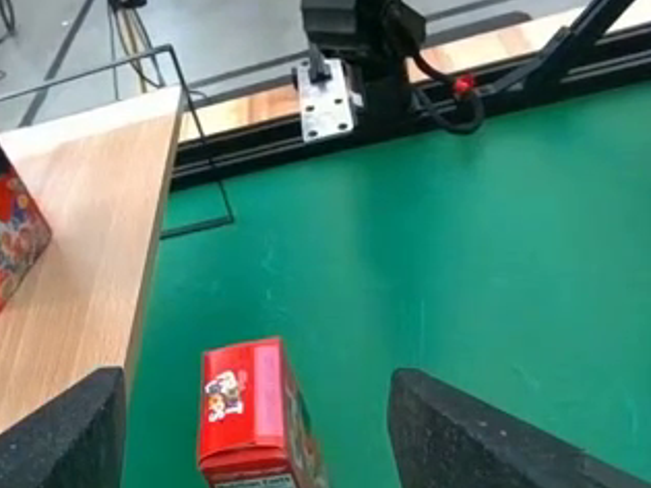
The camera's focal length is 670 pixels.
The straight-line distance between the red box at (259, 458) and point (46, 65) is 140 in.
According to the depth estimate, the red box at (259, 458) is 11 in from the camera.
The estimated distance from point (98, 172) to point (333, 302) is 8 in.
